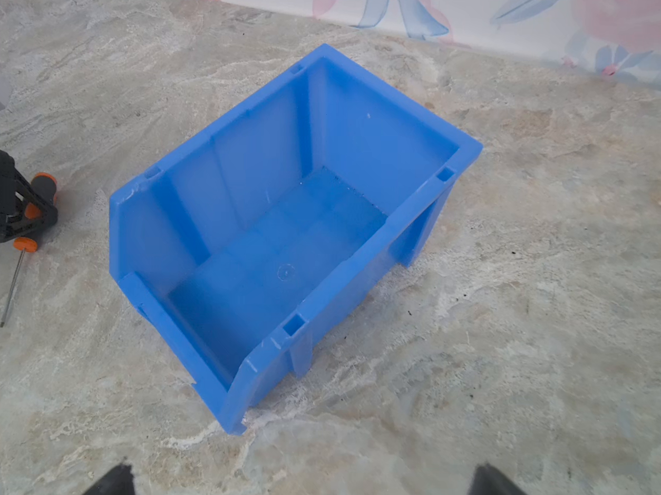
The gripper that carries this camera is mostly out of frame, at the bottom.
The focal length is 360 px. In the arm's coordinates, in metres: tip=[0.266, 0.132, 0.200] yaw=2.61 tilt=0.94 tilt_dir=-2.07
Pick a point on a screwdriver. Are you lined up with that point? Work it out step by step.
Screwdriver: pixel (26, 245)
Going straight down, the gripper lands at: (313, 477)
Error right in the picture ≈ -0.275 m
Error up in the picture ≈ 0.190 m
Picture right, in the arm's axes = (cos(yaw), sin(yaw)) = (cos(2.61), sin(2.61)) = (-0.862, 0.507)
Picture up, in the arm's axes = (-sin(yaw), cos(yaw)) = (-0.507, -0.862)
Move = error right × picture right + error up × picture up = -0.275 × (-0.862, 0.507) + 0.190 × (-0.507, -0.862) = (0.141, -0.303) m
Target = tip + move = (0.266, 0.132) + (0.141, -0.303) = (0.407, -0.171) m
Distance to move = √(0.141² + (-0.303)²) = 0.334 m
Lined up (within 0.02 m)? 0.334 ≥ 0.02, so no
